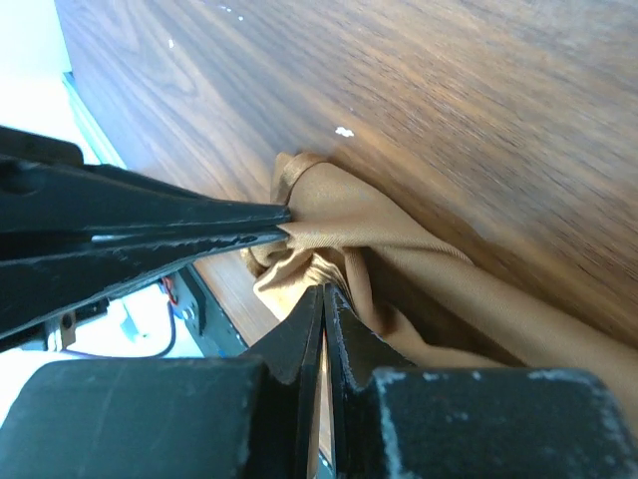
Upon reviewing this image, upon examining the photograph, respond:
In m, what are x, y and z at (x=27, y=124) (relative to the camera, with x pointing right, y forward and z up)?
(-0.399, 0.516, 0.162)

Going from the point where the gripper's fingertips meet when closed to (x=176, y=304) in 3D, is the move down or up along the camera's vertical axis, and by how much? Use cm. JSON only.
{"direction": "down", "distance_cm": 4.8}

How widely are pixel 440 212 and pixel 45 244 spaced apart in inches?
4.28

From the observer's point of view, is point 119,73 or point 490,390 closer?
point 490,390

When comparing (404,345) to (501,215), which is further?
(404,345)

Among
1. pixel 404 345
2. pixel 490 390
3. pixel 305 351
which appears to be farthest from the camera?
pixel 404 345

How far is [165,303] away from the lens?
0.49m

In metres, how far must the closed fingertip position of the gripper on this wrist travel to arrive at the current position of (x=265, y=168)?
0.08

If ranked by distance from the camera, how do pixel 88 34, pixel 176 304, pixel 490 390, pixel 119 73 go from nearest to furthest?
pixel 490 390, pixel 119 73, pixel 88 34, pixel 176 304

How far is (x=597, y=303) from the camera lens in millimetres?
93

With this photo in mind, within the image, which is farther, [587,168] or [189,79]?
[189,79]

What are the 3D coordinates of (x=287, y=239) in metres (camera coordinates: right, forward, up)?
(-0.014, 0.141, 0.002)

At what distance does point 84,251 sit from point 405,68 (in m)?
0.10

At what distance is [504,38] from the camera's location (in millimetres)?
88

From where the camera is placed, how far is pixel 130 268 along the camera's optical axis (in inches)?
4.28

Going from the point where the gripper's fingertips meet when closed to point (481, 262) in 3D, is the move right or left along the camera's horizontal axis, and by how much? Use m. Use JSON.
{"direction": "right", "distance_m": 0.047}

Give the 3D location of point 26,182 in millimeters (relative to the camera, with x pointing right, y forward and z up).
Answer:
(-72, 93, 15)

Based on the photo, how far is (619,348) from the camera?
0.295 ft

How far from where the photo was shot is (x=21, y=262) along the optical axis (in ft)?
0.30

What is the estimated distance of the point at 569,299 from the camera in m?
0.10

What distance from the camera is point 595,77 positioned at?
0.254 feet

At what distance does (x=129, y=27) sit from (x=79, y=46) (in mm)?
184

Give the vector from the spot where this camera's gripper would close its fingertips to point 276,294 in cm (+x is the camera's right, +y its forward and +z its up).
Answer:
(-2.0, 1.9, -0.3)

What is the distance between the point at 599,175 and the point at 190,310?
37.7 cm

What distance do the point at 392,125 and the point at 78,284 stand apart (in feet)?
0.33

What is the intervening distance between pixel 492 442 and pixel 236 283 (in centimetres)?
27.0

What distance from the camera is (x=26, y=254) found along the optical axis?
0.311ft
